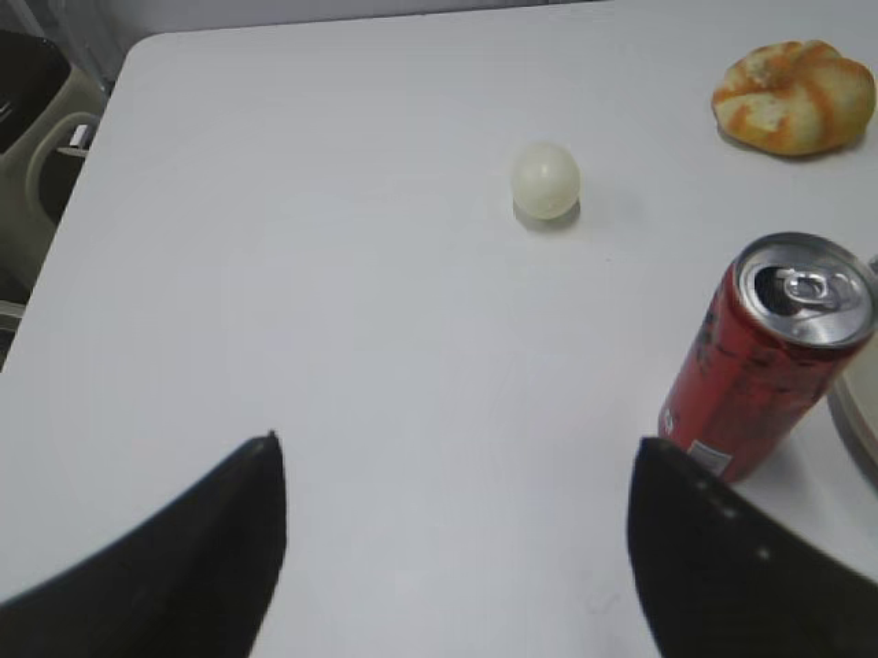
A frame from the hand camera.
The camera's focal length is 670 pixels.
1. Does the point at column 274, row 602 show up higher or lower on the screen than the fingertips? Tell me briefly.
In the picture, the point at column 274, row 602 appears lower than the fingertips.
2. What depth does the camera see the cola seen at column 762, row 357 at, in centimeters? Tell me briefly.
Maybe 26.2 cm.
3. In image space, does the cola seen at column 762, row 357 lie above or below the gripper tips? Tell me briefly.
In the picture, the cola seen at column 762, row 357 is above the gripper tips.
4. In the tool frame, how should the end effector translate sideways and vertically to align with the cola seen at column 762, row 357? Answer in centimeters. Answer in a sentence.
It's 12.0 cm right and 3.7 cm down in the gripper's frame.
